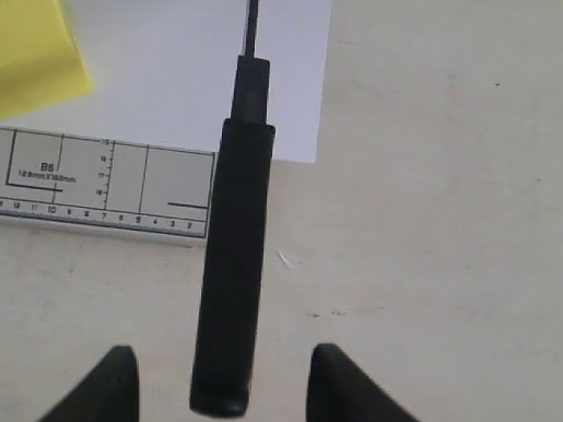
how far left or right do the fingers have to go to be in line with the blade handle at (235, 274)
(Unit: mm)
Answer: right: 4 mm
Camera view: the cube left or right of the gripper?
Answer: left
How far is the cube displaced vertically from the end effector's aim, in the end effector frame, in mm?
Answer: up: 67 mm
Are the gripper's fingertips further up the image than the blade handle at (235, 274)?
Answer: no
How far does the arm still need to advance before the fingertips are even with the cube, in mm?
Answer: approx. 178 mm
